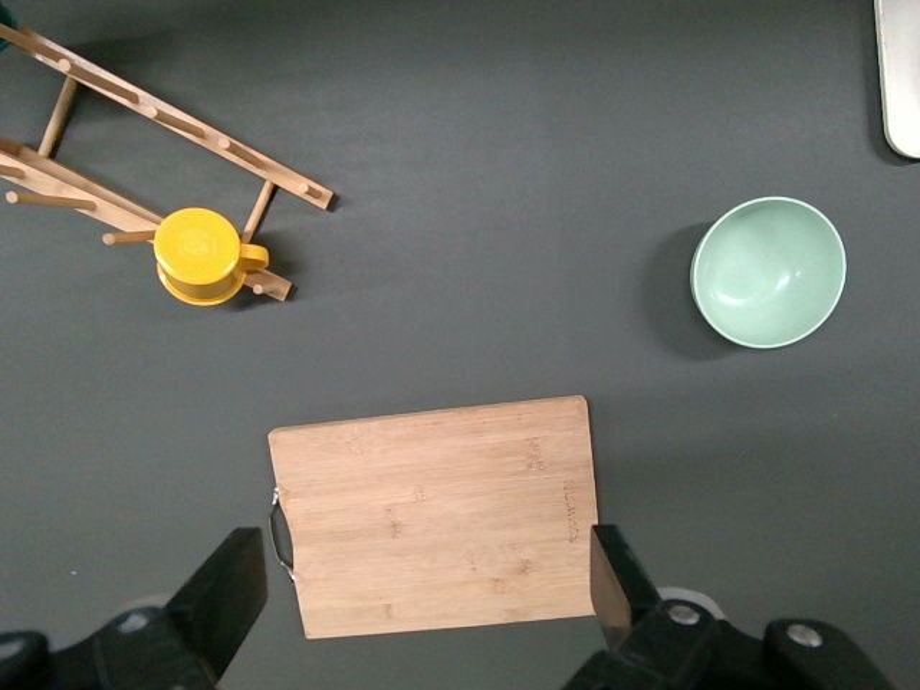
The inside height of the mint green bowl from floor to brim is 43 millimetres.
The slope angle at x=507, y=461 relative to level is 1°.
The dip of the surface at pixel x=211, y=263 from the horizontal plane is 26°.
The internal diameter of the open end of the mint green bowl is 120 millimetres.
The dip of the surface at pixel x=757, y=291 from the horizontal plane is 12°.
